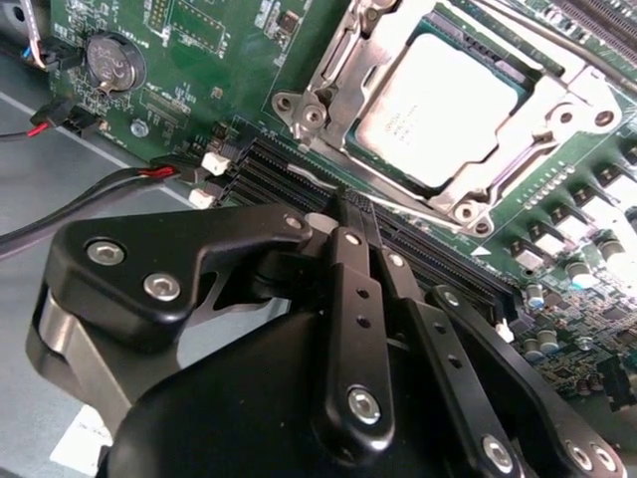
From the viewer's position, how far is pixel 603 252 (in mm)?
152

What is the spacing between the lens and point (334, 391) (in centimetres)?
6.4

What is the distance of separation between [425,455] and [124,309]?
0.058m

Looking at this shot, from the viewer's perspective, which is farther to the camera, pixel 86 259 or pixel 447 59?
pixel 447 59

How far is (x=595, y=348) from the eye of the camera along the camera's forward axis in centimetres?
18.8

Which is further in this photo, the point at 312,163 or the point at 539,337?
the point at 539,337

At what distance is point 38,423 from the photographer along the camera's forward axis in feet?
0.354

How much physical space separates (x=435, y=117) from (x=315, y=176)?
5.5 centimetres

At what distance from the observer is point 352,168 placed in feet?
0.520

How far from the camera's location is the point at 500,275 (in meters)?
0.176

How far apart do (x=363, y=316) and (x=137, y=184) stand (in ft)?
0.328

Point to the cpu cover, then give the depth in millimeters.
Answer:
[350, 63], 130 millimeters

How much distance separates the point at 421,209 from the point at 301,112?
0.063 m

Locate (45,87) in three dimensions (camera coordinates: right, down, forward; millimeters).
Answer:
(-128, -71, 183)

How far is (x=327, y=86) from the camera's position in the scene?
0.138 metres

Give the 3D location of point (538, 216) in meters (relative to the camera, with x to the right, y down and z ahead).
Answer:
(0.087, -0.008, 0.154)

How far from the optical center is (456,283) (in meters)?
0.180

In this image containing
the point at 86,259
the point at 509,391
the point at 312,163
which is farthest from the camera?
the point at 312,163
